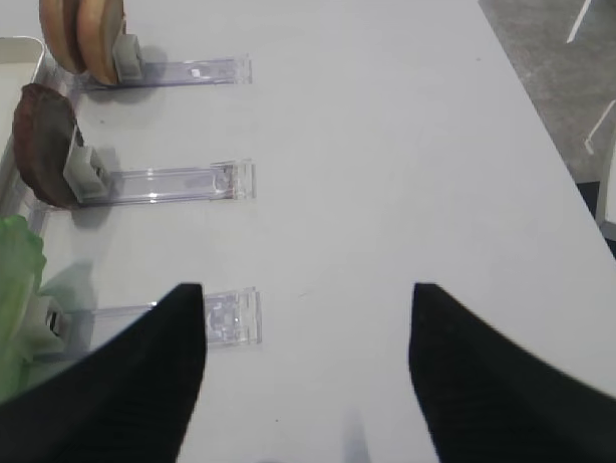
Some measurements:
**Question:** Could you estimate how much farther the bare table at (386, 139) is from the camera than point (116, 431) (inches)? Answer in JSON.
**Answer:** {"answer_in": 14.7}

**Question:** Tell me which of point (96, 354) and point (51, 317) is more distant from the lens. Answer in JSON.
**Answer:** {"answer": "point (51, 317)"}

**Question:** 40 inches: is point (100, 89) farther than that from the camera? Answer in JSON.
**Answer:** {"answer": false}

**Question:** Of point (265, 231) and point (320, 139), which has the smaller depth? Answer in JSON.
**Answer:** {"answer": "point (265, 231)"}

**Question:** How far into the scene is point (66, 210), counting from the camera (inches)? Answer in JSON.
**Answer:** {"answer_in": 15.7}

